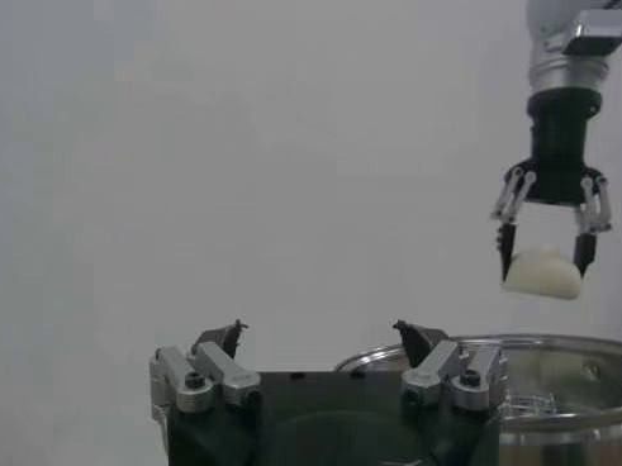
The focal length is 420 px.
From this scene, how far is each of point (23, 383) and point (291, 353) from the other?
430 mm

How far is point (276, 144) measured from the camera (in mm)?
726

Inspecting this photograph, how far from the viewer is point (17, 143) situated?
0.65 metres

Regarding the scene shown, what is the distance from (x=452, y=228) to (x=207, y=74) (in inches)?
20.32

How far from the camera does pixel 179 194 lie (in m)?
0.69

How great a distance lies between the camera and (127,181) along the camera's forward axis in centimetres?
67.9

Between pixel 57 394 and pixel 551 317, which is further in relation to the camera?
pixel 551 317

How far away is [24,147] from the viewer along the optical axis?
0.65 m

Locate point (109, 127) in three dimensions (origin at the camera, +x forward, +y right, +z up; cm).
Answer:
(67.7, -33.4, 17.5)

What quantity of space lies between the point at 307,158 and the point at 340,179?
0.224 ft

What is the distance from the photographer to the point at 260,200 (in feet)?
2.35

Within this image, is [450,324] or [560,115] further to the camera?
[450,324]

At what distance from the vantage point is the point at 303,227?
2.389ft

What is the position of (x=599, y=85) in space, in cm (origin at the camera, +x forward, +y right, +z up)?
(40.3, 27.5, 14.1)

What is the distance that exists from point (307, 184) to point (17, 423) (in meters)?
0.60

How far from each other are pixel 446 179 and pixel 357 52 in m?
0.28

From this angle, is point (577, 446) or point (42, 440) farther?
point (42, 440)

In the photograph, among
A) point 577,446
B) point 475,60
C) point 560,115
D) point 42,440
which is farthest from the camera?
point 475,60

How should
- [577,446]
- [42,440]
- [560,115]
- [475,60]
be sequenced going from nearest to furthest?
[577,446] → [560,115] → [42,440] → [475,60]

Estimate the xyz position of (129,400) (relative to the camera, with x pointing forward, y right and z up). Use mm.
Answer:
(665, -295, -273)

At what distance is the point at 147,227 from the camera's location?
68.3cm

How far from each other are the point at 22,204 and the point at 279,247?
1.377ft

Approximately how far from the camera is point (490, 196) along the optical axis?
79.0cm
